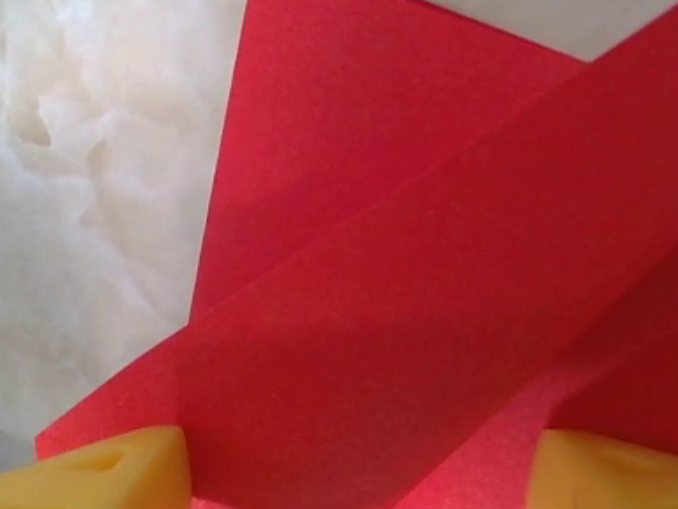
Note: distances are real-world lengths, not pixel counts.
est. distance point (258, 426) to point (265, 304): 1.6 cm
est. distance point (16, 504) to point (463, 144): 6.4 cm
est. distance point (527, 485) to point (666, 439): 2.0 cm
camera depth of point (265, 304): 9.3 cm
point (608, 163) camera distance: 7.4 cm
